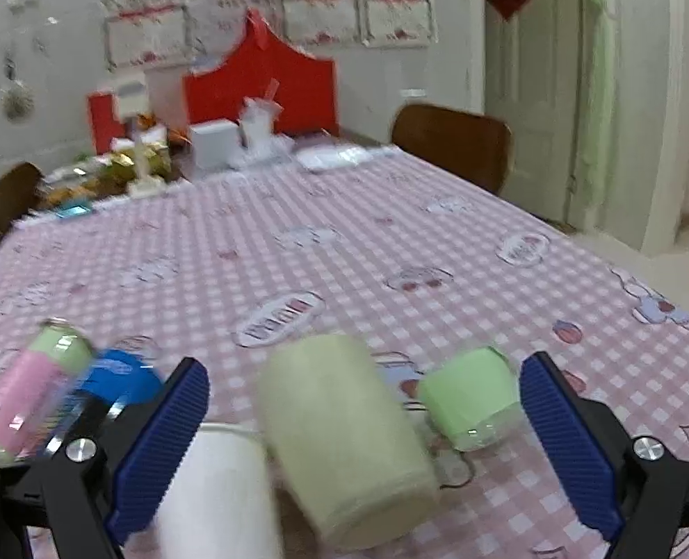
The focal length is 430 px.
Depth comparison of the spot at pixel (444, 12) and the spot at pixel (542, 372): the farther is the spot at pixel (444, 12).
The spot at pixel (309, 130) appears at a camera distance of 1127 mm.
In the comparison between the spot at pixel (456, 424) and the spot at pixel (459, 154), the closer to the camera is the spot at pixel (456, 424).
From where the picture was taken, the spot at pixel (156, 444) is about 86 mm away.
A straight line from the spot at pixel (456, 424) to the spot at pixel (444, 12) would be 1502 mm long.
The camera's distance to the spot at pixel (404, 232) comes out to 540 mm.
From the spot at pixel (542, 372) to the spot at pixel (156, 444) it is 95 mm.
